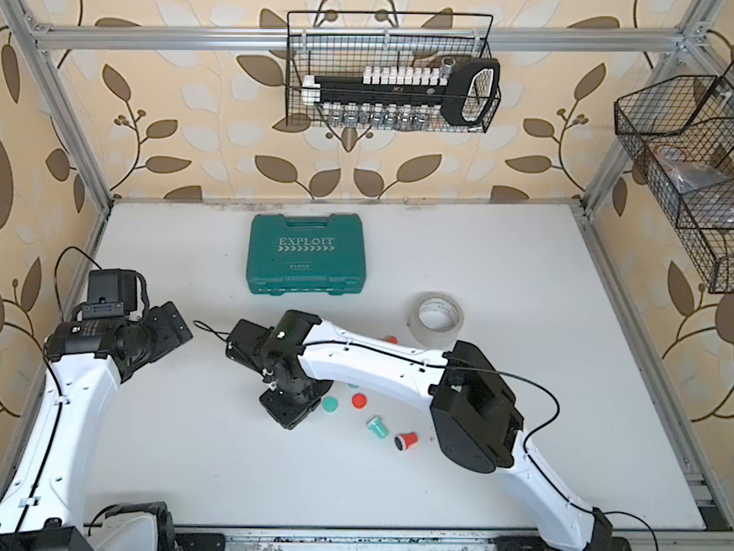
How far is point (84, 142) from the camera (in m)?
1.131
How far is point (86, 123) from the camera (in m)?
1.098
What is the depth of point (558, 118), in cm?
108.2
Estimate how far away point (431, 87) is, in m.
0.856
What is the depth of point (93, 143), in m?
1.135
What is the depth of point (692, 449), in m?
0.909
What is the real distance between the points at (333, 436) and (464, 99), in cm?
62.3
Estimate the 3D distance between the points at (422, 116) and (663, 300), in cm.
61.9
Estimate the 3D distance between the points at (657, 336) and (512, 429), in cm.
65.2
